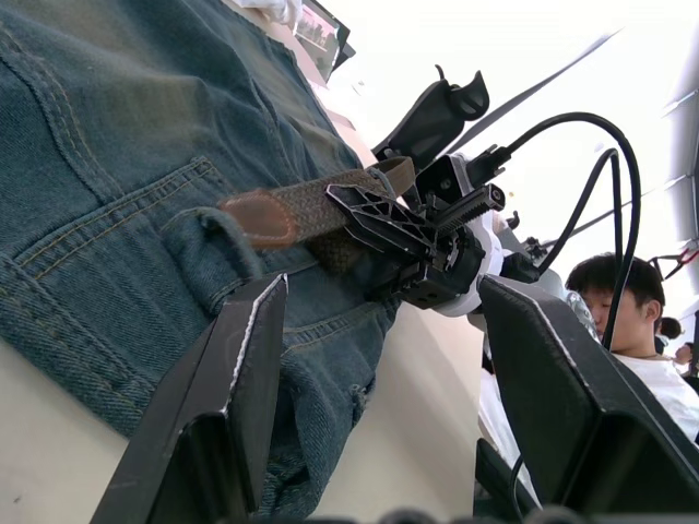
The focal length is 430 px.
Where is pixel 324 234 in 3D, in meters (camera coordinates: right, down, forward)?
(-0.016, -0.018, 0.270)

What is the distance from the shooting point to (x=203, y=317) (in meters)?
0.167

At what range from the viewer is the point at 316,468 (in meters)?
0.154

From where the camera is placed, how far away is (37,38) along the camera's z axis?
18.6cm

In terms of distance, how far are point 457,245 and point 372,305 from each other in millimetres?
69

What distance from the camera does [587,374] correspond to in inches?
2.44

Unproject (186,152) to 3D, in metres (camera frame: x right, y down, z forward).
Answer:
(-0.090, -0.061, 0.236)

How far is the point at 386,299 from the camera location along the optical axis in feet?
0.993

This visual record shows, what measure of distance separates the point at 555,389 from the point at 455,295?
21.4 cm

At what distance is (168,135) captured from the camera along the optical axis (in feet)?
0.759

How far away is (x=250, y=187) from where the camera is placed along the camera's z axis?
10.72 inches

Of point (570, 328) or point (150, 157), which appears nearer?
point (570, 328)

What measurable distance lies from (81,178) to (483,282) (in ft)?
0.497

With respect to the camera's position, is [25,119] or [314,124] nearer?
[25,119]

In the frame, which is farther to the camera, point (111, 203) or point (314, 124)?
point (314, 124)

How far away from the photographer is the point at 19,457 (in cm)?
10.1

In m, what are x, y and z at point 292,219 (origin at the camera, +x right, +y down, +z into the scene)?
(-0.032, -0.023, 0.235)

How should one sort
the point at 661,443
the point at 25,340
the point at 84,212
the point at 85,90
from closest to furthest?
the point at 661,443 < the point at 25,340 < the point at 84,212 < the point at 85,90

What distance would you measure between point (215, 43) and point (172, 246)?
0.210m

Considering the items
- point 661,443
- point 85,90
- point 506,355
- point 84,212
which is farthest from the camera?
point 85,90

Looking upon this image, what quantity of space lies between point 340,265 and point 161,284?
5.36 inches

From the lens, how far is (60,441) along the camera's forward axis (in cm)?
10.9

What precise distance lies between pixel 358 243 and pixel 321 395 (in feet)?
0.420
